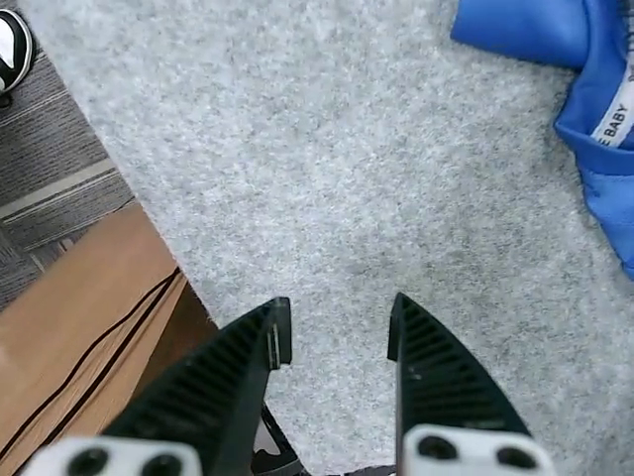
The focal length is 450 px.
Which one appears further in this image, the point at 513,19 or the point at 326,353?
the point at 326,353

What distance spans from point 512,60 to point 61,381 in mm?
413

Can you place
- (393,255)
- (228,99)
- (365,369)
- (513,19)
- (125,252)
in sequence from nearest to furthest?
(513,19) → (228,99) → (393,255) → (365,369) → (125,252)

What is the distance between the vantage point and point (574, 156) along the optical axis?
16.6 centimetres

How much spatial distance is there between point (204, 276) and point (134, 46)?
8.9 centimetres

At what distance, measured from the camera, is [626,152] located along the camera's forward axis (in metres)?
0.144

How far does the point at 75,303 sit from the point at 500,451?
0.551 metres

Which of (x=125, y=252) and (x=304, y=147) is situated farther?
(x=125, y=252)

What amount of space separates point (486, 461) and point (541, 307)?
14.4 centimetres

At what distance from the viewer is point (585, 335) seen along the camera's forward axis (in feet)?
0.657

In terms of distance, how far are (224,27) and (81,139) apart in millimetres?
695

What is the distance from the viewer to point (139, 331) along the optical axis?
394mm

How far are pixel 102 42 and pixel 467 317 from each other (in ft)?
0.575

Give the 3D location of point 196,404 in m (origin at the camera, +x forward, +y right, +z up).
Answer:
(0.089, -0.022, -0.034)

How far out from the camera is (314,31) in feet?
0.488

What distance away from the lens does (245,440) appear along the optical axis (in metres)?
0.095

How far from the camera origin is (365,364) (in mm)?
207

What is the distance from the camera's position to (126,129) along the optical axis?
0.534 feet

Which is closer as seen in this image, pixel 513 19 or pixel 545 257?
pixel 513 19

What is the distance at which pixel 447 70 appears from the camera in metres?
0.154

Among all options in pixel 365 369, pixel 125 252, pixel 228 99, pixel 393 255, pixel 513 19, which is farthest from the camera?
pixel 125 252

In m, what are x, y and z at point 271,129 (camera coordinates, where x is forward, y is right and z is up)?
(0.162, -0.012, 0.037)

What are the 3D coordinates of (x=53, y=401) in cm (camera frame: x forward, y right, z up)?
(37.1, -20.7, -13.7)
